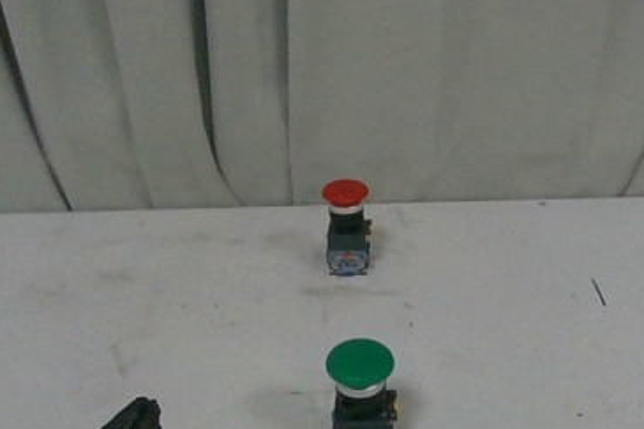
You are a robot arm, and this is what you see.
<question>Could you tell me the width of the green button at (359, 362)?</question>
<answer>My estimate is 35 millimeters.</answer>
